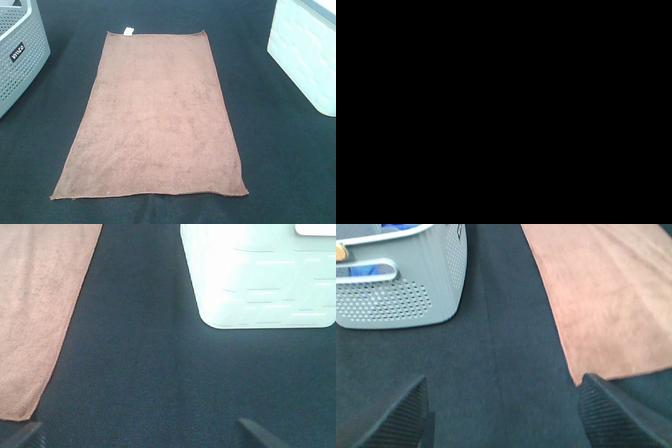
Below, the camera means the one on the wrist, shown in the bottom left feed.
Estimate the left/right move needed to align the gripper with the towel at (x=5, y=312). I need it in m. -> Left: 0.191 m
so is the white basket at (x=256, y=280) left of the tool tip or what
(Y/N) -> N
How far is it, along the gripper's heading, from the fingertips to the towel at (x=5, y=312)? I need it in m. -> 0.375 m
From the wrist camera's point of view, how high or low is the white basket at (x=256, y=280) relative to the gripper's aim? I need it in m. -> Up: 0.029 m
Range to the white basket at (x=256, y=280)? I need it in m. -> 0.390 m
